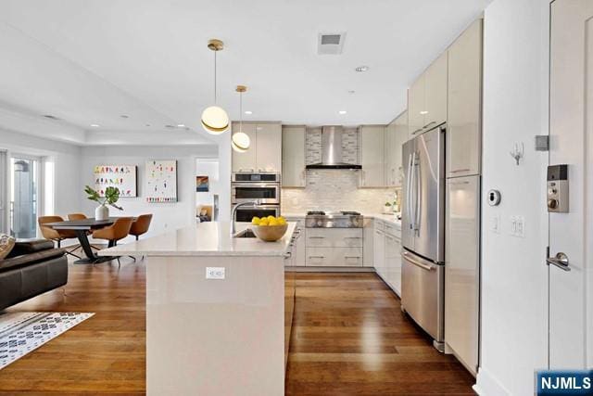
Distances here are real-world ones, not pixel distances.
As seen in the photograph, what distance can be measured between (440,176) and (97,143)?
25.9 feet

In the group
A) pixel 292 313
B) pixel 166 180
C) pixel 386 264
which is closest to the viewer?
pixel 292 313

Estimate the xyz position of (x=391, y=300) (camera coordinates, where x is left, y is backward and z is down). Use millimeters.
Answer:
(-1119, -3926, 1201)

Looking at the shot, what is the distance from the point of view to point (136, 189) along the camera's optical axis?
8.14 m

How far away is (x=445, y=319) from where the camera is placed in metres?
2.60

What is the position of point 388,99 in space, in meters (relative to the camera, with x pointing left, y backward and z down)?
(-1.15, -4.17, -1.23)

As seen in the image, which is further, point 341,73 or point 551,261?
point 341,73

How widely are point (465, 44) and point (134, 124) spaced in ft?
21.2

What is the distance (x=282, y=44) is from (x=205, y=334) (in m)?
2.22

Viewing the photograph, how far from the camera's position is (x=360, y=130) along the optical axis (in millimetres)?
5641

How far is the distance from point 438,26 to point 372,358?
8.21ft

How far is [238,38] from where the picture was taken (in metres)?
2.62

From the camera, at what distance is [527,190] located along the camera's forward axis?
1.73m

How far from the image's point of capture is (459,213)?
7.86 feet

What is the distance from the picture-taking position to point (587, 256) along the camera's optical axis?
134 centimetres

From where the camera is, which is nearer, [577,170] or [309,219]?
[577,170]

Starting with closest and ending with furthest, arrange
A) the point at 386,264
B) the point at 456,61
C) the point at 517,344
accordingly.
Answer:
1. the point at 517,344
2. the point at 456,61
3. the point at 386,264

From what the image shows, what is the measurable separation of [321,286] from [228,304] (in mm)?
2730

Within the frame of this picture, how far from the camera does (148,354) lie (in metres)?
1.96

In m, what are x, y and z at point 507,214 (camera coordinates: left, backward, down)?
(-1.20, -1.90, 0.10)

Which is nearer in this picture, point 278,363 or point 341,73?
point 278,363

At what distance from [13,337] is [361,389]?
2943 millimetres

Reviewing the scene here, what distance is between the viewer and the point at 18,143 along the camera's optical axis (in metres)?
6.49
